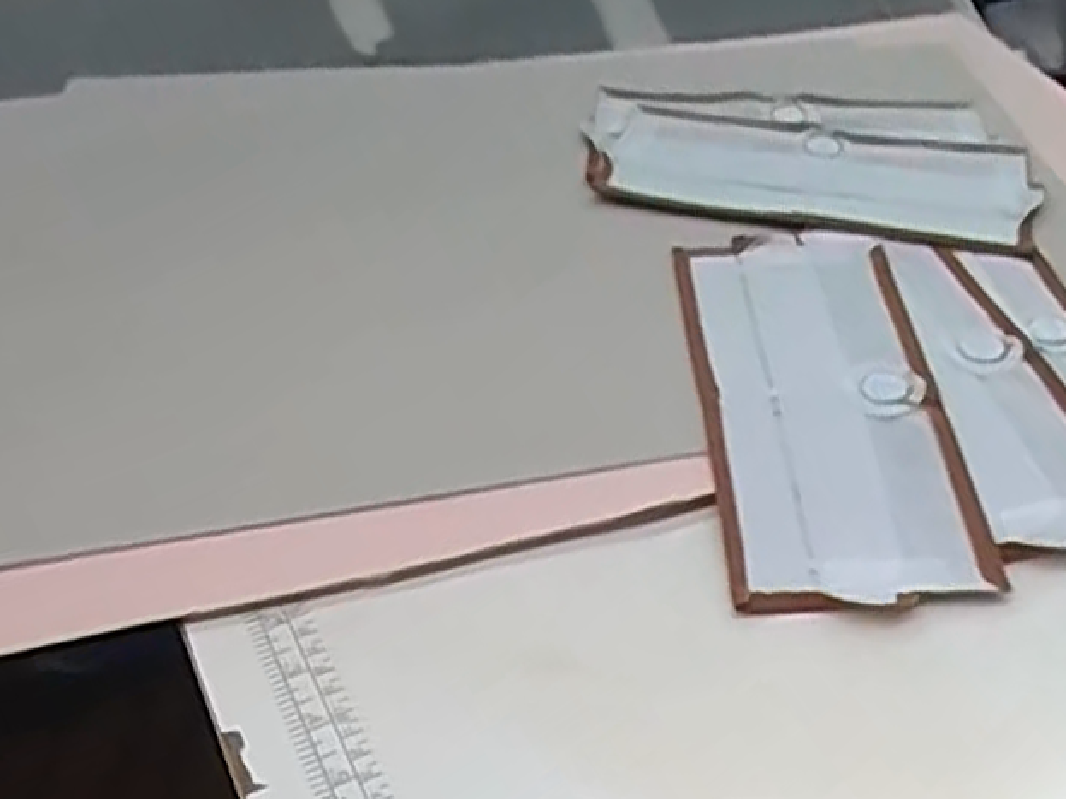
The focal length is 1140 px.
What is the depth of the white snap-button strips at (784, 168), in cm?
64.1
